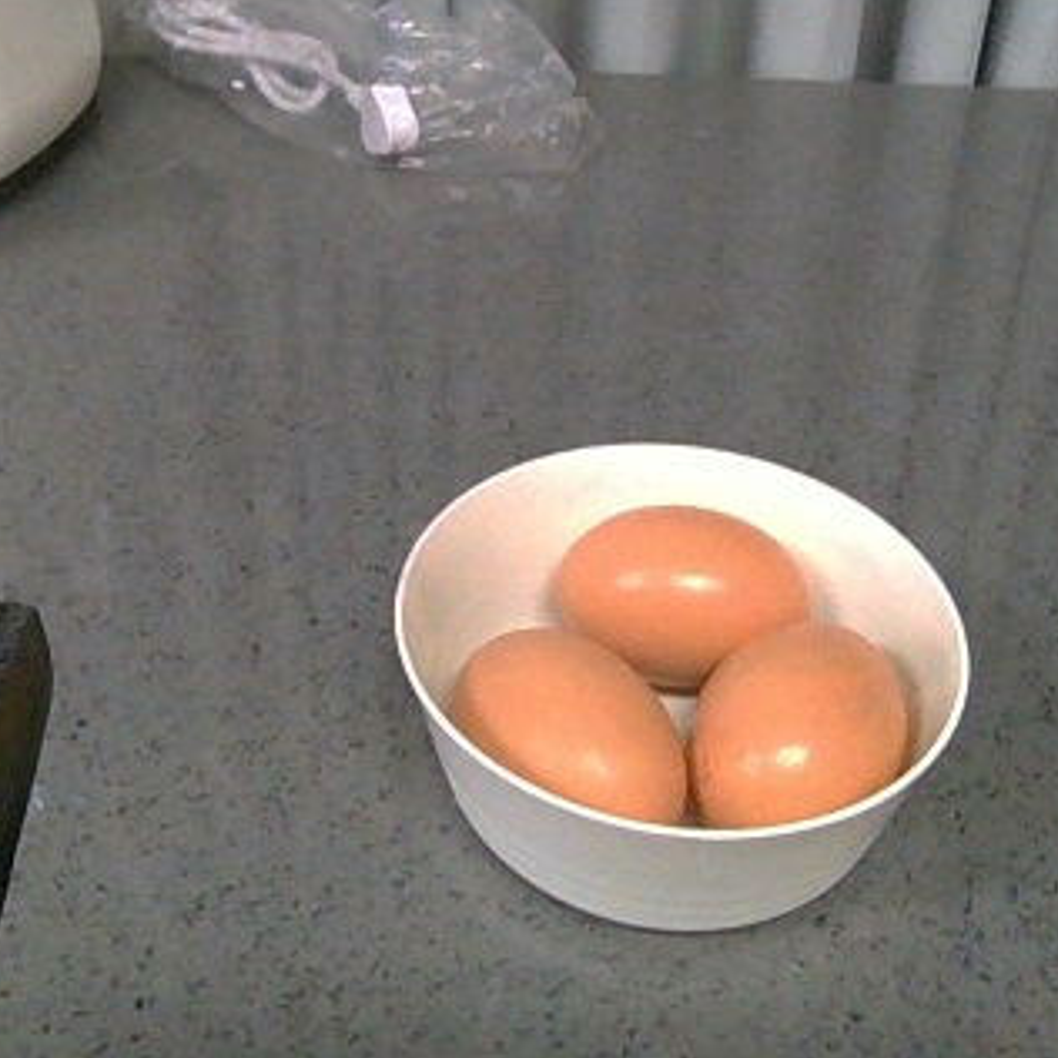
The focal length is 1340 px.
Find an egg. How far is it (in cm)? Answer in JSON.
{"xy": [547, 704], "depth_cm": 26.4}
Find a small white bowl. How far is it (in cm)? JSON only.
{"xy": [480, 564], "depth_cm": 31.0}
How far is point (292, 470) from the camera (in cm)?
40.1
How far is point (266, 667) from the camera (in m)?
0.329
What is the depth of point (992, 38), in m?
0.712
